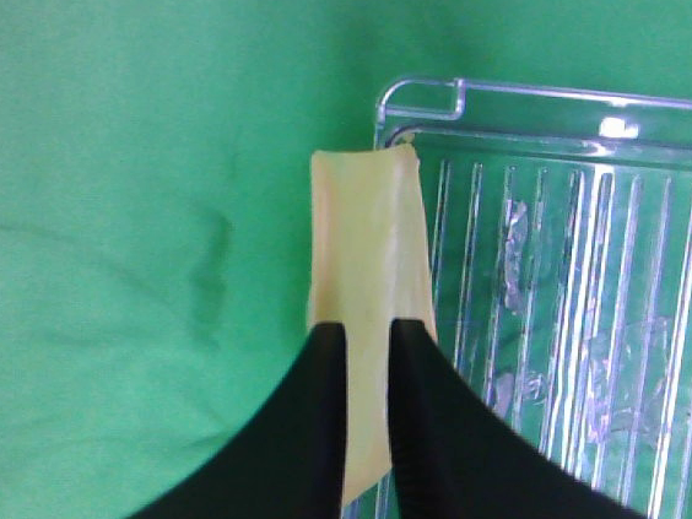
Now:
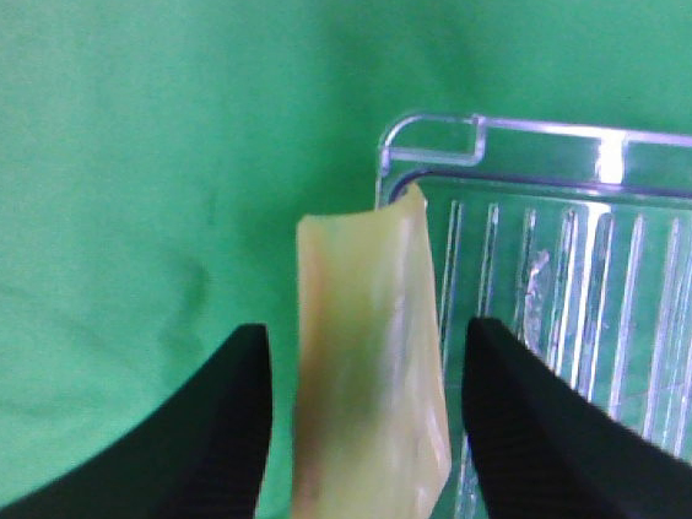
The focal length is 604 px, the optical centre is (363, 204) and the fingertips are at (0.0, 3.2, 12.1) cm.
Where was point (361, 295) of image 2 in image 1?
[362, 217]
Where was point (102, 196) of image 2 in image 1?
[139, 156]
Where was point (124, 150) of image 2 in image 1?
[158, 116]
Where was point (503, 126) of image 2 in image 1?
[481, 88]
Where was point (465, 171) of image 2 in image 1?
[448, 123]
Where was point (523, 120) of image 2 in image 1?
[499, 84]
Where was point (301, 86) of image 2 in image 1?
[311, 62]
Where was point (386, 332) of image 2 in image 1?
[383, 251]
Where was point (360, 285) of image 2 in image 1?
[361, 209]
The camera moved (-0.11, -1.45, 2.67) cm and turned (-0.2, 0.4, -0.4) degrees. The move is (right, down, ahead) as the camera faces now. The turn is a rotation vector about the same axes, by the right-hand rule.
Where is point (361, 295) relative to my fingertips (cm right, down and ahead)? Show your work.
Same point in image 1: (362, 217)
Lens distortion: small
Corrected for the turn = (362, 217) rotated by (0.2, -0.4, 0.4) degrees = (358, 215)
Shift in y = 215 − 295 = -80 px
Pixels from centre = 215 − 204 = 11 px
Depth = (focal length × move down − pixels from centre × move ahead) ÷ shift = (604 × (-1.45) − 11 × 2.67) ÷ (-80) = (-875.8 − 29.37) ÷ (-80) = -905.17 ÷ (-80) = 11.3 cm
Right of the camera = (x − centre x) × depth ÷ focal length = (361 − 363) × 11.3 ÷ 604 = 0.0 cm
Down from the camera = (y − centre y) × depth ÷ focal length = (295 − 204) × 11.3 ÷ 604 = 1.7 cm
From the fingertips = (right, down, depth) − fingertips = (0.0, 1.7, 11.3) − (0.0, 3.2, 12.1) = (0.0, -1.5, -0.8) cm
Between the fingers? maybe
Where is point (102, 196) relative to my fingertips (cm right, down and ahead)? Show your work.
Same point in image 1: (139, 156)
Lens distortion: small
Corrected for the turn = (139, 156) rotated by (0.2, -0.4, 0.4) degrees = (134, 152)
Shift in y = 152 − 196 = -44 px
Pixels from centre = 152 − 204 = -52 px
Depth = (focal length × move down − pixels from centre × move ahead) ÷ shift = (604 × (-1.45) − (-52) × 2.67) ÷ (-44) = (-875.8 − (-138.84)) ÷ (-44) = -736.96 ÷ (-44) = 16.7 cm
Right of the camera = (x − centre x) × depth ÷ focal length = (102 − 363) × 16.7 ÷ 604 = -7.2 cm
Down from the camera = (y − centre y) × depth ÷ focal length = (196 − 204) × 16.7 ÷ 604 = -0.2 cm
From the fingertips = (right, down, depth) − fingertips = (-7.2, -0.2, 16.7) − (0.0, 3.2, 12.1) = (-7.2, -3.4, 4.6) cm
Between the fingers? no
